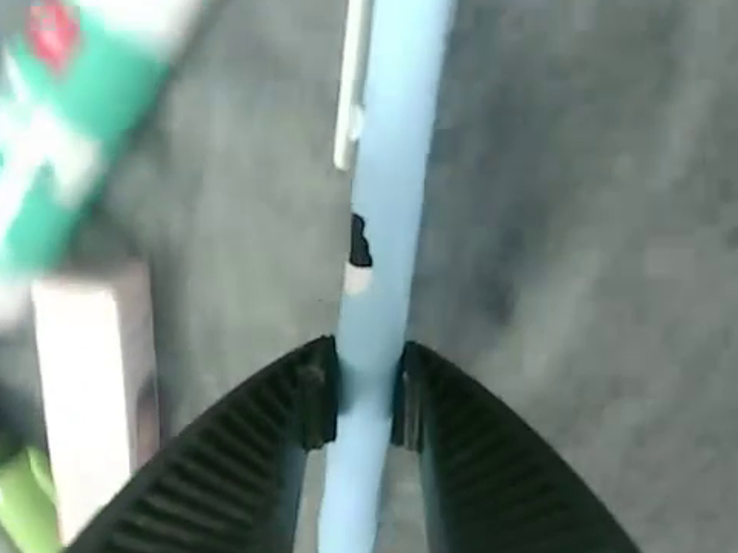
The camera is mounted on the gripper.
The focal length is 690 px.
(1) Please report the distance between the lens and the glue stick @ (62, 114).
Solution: Roughly 11 centimeters.
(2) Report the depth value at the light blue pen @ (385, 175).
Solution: I'd say 11 centimeters.
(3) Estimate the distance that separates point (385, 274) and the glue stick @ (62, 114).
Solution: Looks like 6 centimeters.
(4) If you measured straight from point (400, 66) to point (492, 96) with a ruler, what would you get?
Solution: Around 2 centimeters.
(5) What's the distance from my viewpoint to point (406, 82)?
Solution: Its depth is about 11 centimeters.
